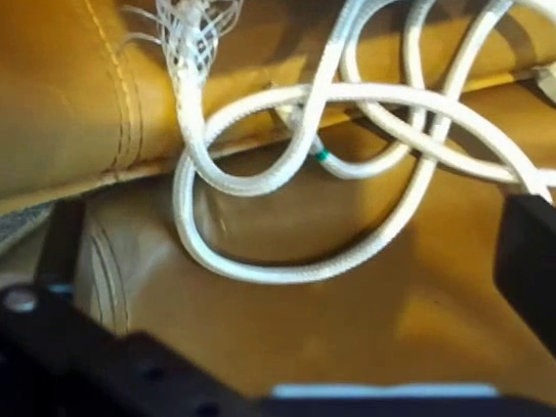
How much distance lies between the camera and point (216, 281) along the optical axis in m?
0.296

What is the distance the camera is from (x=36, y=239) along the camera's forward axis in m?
0.242

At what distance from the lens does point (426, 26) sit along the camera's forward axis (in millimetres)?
291

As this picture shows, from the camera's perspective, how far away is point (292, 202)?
301 mm

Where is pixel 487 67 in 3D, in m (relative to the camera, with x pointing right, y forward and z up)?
(0.081, 0.305, 0.056)

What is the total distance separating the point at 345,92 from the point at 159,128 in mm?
66

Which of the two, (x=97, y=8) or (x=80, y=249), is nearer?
(x=80, y=249)

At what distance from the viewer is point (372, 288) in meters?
0.321

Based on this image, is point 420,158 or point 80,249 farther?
point 420,158

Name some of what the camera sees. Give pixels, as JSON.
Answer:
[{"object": "rope", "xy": [431, 101]}]

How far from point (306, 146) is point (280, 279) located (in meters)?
0.062

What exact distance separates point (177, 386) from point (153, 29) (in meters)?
0.184

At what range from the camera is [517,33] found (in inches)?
11.86

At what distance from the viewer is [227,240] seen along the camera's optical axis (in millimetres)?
294

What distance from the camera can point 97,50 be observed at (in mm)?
235

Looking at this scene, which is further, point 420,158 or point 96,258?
point 420,158

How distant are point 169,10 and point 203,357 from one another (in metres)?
0.139

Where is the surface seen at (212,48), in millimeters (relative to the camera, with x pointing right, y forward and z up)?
(-23, 261, 56)
